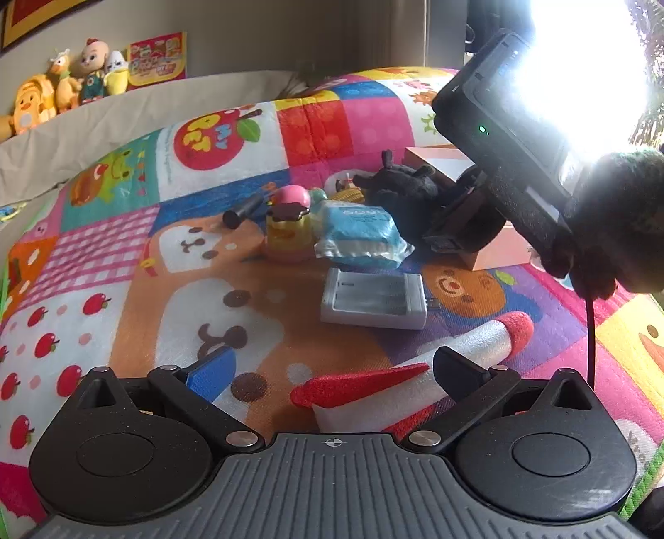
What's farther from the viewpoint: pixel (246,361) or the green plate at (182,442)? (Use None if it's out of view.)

None

